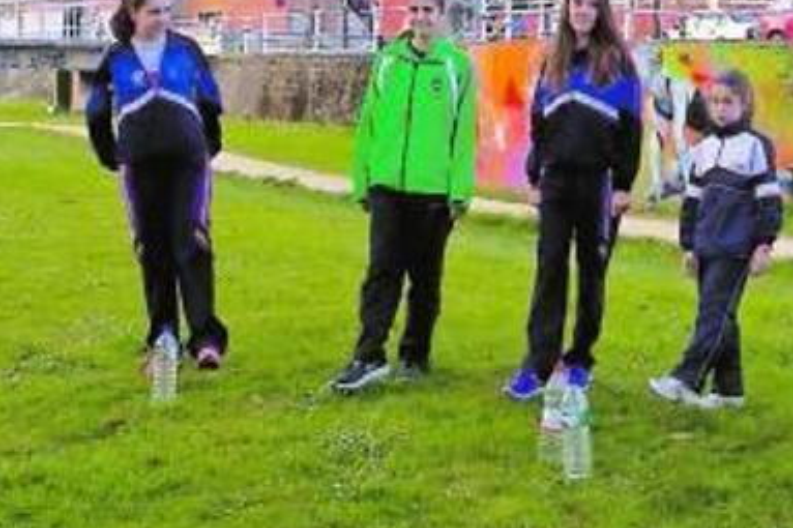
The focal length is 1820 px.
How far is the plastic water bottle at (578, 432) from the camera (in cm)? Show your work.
Edges: (576, 386), (576, 479)
Real size ~ 37.7 cm
Size in the image = 479 - 386 = 93 px
Distance from the camera = focal length * real size / size in the image = 1820 * 37.7 / 93 = 737.8 cm
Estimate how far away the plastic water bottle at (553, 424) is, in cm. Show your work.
Edges: (553, 383), (550, 465)
Real size ~ 35.5 cm
Size in the image = sqrt((553 - 550)**2 + (465 - 383)**2) = 82 px
Distance from the camera = focal length * real size / size in the image = 1820 * 35.5 / 82 = 787.9 cm
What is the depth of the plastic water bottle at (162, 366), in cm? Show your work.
Edges: (166, 331), (159, 401)
Real size ~ 34.4 cm
Size in the image = sqrt((166 - 159)**2 + (401 - 331)**2) = 70 px
Distance from the camera = focal length * real size / size in the image = 1820 * 34.4 / 70 = 894.4 cm
